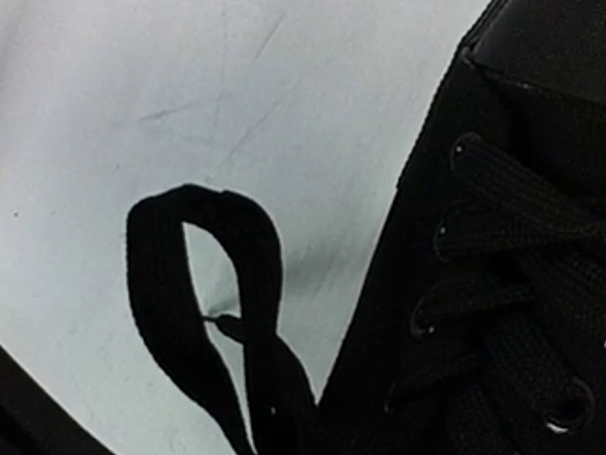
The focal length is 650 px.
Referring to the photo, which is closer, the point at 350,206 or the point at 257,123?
the point at 350,206

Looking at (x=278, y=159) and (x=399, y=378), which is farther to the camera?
(x=278, y=159)

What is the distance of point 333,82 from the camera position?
207mm

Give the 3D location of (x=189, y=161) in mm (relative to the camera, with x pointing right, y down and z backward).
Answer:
(-44, -26, -253)

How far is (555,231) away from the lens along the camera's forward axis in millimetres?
100

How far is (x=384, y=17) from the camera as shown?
0.20 m

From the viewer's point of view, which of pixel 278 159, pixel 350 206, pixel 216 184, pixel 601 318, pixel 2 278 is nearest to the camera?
pixel 601 318

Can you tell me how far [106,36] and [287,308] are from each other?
0.20m

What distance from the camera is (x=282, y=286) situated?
20.7 centimetres

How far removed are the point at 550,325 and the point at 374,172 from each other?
0.10 metres

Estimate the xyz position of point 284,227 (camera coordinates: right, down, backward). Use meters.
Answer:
(-0.006, 0.000, -0.212)

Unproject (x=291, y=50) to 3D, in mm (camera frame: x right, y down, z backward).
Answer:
(-4, -62, -222)

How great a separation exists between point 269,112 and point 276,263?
56 mm

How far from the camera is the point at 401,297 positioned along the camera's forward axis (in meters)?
0.13

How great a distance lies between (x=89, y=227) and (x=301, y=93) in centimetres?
14.0

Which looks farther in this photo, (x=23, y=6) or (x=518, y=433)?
(x=23, y=6)

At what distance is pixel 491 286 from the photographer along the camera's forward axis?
11.1cm

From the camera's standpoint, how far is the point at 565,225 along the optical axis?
0.325 ft

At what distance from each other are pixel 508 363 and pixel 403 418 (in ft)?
0.08

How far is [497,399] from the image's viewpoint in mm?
104

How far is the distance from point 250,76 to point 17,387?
153 millimetres

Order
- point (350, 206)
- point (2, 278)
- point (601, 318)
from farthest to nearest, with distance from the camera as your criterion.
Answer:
point (2, 278), point (350, 206), point (601, 318)

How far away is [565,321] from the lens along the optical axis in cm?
10.0
